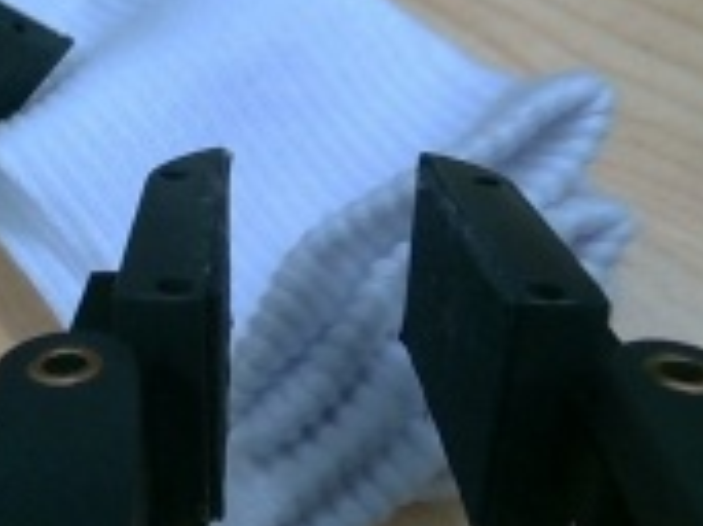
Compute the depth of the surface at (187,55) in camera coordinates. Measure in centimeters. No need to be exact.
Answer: About 17 centimeters
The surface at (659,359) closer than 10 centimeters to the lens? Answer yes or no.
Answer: Yes
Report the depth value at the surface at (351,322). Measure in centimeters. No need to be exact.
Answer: About 14 centimeters
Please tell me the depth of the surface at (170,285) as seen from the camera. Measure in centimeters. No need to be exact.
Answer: About 8 centimeters
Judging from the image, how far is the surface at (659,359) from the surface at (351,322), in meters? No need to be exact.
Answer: About 0.07 meters
